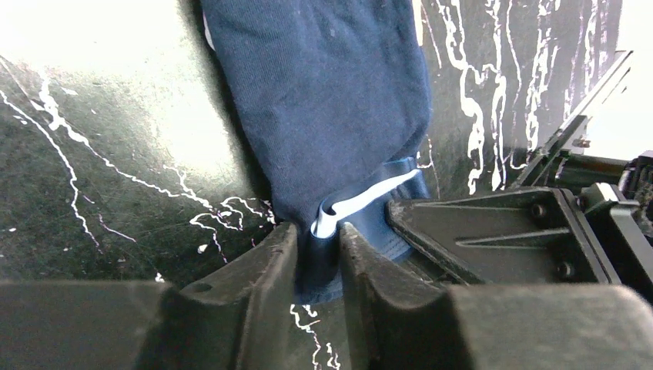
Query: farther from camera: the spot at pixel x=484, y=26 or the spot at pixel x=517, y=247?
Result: the spot at pixel x=484, y=26
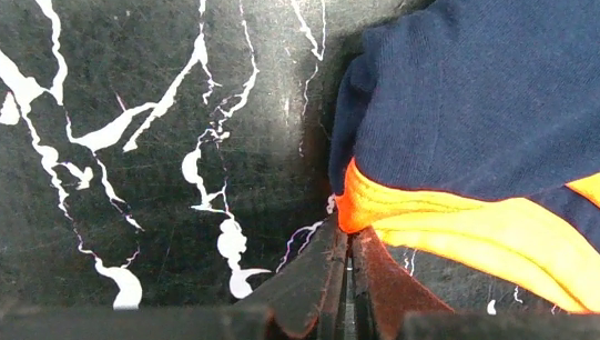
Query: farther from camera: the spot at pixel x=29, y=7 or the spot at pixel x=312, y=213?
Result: the spot at pixel x=312, y=213
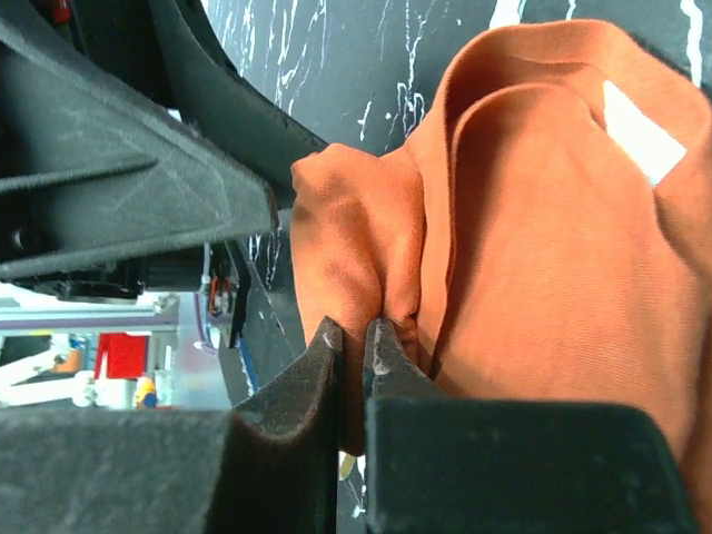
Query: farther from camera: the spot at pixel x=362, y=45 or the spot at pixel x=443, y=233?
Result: the spot at pixel x=362, y=45
